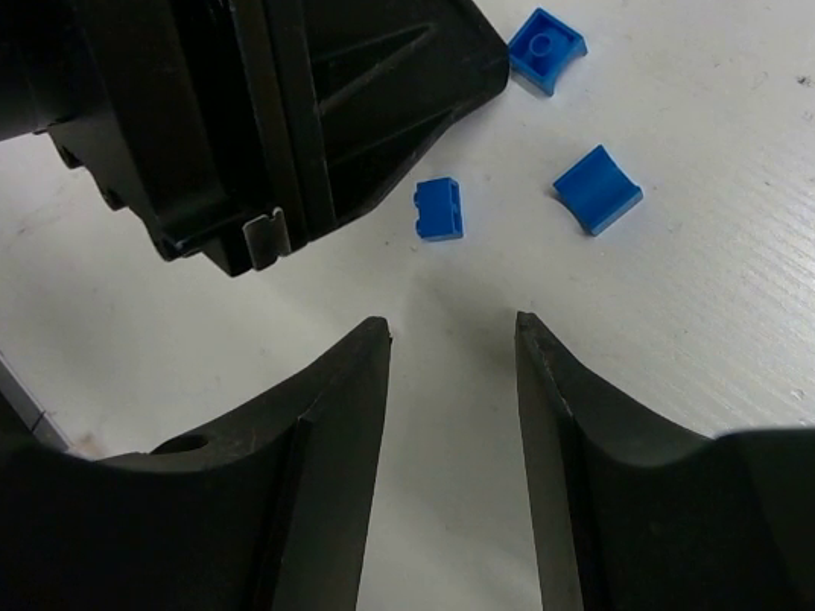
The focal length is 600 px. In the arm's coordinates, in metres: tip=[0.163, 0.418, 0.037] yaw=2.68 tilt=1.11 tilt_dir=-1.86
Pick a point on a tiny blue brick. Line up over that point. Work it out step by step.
Tiny blue brick: pixel (546, 44)
Going straight down, the gripper lands at: (470, 332)
Offset right in the picture ≈ 0.027 m
Offset up in the picture ≈ 0.075 m
Picture right, in the arm's axes = (cos(yaw), sin(yaw)) = (cos(2.68), sin(2.68)) = (-0.895, 0.445)
Picture up, in the arm's axes = (-sin(yaw), cos(yaw)) = (-0.445, -0.895)
Move = offset right × picture right + offset up × picture up = 0.027 × (-0.895, 0.445) + 0.075 × (-0.445, -0.895) = (-0.058, -0.055) m
New position = tip + move = (0.163, 0.418) + (-0.058, -0.055) = (0.105, 0.363) m
Length of the move = √((-0.058)² + (-0.055)²) = 0.080 m
Already lined up (within 0.02 m)? 0.080 ≥ 0.02, so no
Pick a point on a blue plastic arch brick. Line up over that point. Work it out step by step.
Blue plastic arch brick: pixel (437, 196)
Going straight down, the gripper lands at: (470, 332)
Offset right in the picture ≈ -0.007 m
Offset up in the picture ≈ 0.037 m
Picture right, in the arm's axes = (cos(yaw), sin(yaw)) = (cos(2.68), sin(2.68)) = (-0.895, 0.445)
Picture up, in the arm's axes = (-sin(yaw), cos(yaw)) = (-0.445, -0.895)
Move = offset right × picture right + offset up × picture up = -0.007 × (-0.895, 0.445) + 0.037 × (-0.445, -0.895) = (-0.010, -0.036) m
New position = tip + move = (0.163, 0.418) + (-0.010, -0.036) = (0.153, 0.382) m
Length of the move = √((-0.010)² + (-0.036)²) = 0.037 m
Already lined up (within 0.02 m)? 0.037 ≥ 0.02, so no
